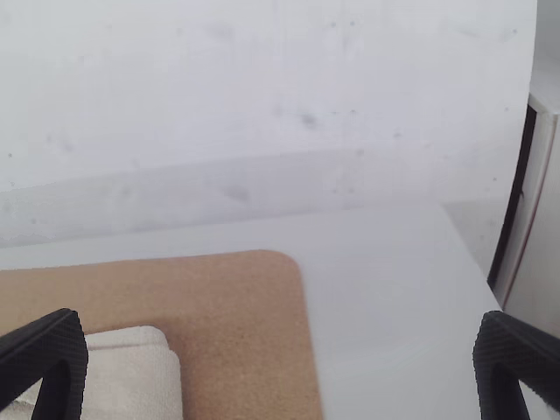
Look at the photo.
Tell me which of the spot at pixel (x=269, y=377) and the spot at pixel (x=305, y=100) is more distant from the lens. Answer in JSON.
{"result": "spot at pixel (x=305, y=100)"}
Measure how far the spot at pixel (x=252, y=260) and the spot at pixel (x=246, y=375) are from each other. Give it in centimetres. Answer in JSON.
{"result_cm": 14.4}
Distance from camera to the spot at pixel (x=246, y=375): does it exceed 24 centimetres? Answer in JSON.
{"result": true}
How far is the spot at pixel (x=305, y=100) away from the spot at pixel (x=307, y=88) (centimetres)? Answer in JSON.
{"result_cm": 2.0}
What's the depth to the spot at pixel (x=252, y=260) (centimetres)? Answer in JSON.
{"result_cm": 48.7}
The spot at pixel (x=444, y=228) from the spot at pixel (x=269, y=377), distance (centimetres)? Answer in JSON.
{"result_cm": 26.6}
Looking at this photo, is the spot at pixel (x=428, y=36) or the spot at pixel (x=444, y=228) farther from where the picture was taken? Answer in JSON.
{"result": "spot at pixel (x=428, y=36)"}
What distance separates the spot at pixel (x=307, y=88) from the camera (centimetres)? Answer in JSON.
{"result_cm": 71.3}
